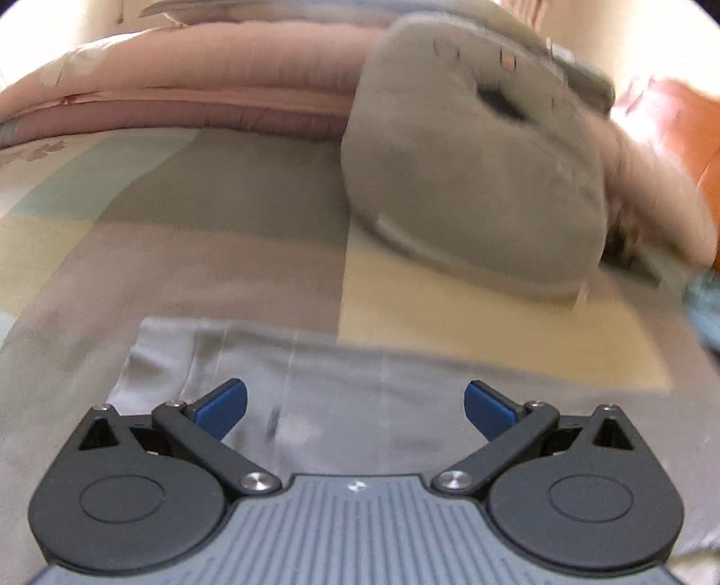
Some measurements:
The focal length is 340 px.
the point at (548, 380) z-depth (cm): 20.2
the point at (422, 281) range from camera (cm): 24.9
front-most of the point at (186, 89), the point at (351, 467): point at (351, 467)
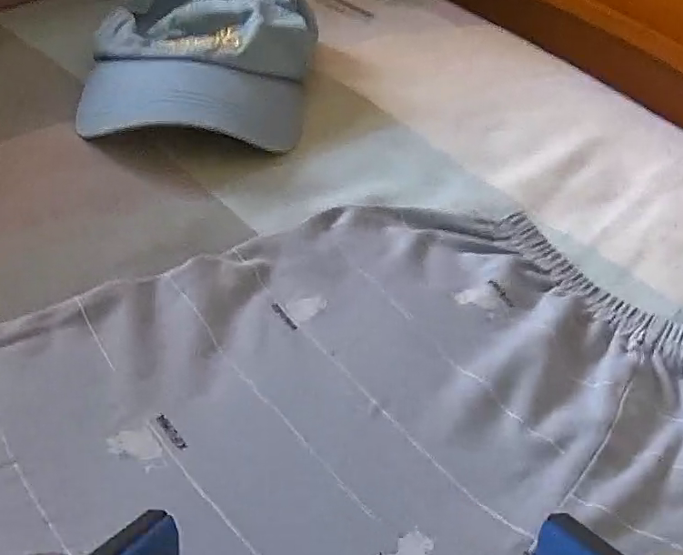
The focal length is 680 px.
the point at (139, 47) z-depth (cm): 44.2
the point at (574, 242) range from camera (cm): 41.8
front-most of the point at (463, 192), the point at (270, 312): point at (270, 312)
